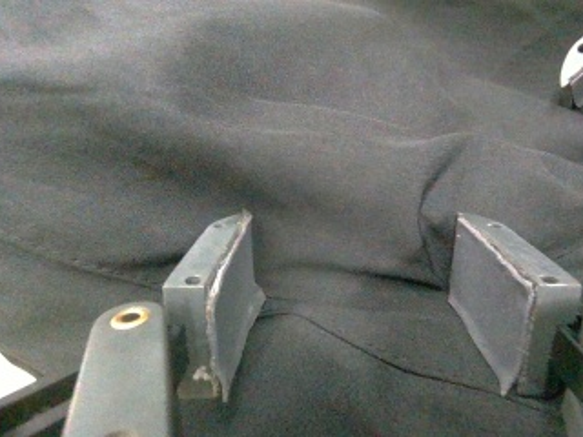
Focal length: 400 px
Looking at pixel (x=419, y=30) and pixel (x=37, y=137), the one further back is pixel (x=419, y=30).
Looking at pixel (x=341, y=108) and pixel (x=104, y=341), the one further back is pixel (x=341, y=108).
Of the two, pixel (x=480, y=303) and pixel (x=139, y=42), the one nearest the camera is pixel (x=480, y=303).
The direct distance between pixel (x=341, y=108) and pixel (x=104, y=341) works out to 0.089 meters.
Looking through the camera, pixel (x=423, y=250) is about 0.096 meters away.
